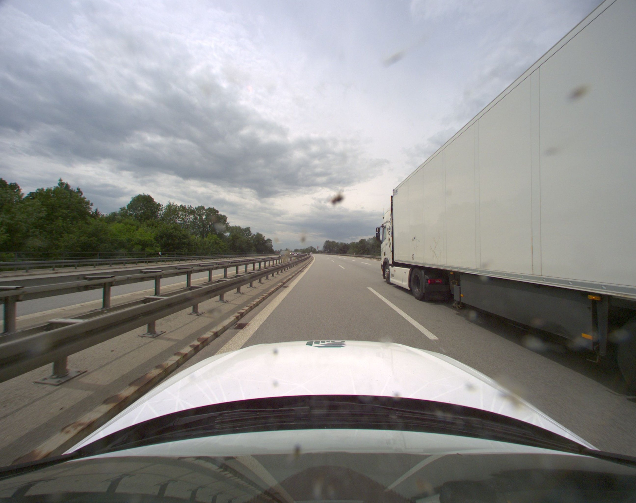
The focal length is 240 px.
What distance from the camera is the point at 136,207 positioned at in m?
71.6

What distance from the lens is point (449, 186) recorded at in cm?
540

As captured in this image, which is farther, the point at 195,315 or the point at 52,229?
the point at 52,229

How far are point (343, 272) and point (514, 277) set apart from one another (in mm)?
14354

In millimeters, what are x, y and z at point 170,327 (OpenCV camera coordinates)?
(-2731, 1367, 4282)

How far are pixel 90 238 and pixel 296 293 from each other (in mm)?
39399

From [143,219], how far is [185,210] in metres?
11.8

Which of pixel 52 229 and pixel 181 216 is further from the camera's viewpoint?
pixel 181 216

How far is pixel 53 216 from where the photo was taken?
3588cm

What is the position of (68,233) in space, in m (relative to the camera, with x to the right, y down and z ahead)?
(-37.37, -2.46, 35.00)

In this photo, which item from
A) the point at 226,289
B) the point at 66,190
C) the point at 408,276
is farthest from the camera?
the point at 66,190

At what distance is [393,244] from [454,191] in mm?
5101

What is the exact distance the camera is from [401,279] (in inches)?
361

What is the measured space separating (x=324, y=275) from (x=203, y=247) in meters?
46.9

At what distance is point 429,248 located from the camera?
644 cm

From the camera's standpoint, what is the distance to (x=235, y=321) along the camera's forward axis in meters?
5.19

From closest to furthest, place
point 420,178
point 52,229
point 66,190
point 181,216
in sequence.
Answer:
point 420,178, point 52,229, point 66,190, point 181,216

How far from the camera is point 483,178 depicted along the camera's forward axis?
429 centimetres

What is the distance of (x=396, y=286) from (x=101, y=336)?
926cm

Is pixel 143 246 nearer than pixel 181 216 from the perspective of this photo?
Yes

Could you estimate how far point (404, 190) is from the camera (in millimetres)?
8388

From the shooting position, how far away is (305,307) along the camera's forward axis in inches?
258

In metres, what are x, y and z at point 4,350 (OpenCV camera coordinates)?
(-2.47, 0.77, 1.85)
